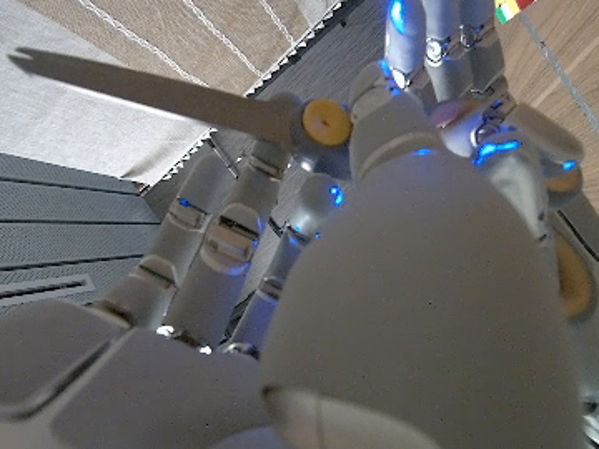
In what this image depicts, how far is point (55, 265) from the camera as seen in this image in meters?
1.54

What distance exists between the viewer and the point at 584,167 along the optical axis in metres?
0.60

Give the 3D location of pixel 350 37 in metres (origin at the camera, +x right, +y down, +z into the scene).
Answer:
(0.245, -0.826, 1.892)

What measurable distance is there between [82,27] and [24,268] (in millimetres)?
1151

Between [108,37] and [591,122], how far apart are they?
0.77 m

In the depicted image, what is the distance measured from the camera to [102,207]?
198.5cm

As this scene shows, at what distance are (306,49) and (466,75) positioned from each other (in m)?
0.93

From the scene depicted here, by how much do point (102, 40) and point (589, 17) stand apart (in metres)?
0.71

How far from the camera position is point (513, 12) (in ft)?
1.41

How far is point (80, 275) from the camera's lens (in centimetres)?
161.3

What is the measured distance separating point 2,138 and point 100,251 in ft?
3.88

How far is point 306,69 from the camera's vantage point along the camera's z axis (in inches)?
77.58

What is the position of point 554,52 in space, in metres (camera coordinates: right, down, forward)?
(0.332, -0.204, 0.509)

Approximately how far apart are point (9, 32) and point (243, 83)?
519 mm

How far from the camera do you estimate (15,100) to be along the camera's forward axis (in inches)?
26.31

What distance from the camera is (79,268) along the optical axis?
162.7 cm

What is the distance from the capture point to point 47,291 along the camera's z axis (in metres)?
1.44

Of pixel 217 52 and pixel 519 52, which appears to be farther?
pixel 217 52

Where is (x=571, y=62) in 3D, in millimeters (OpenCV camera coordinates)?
(339, -184, 486)
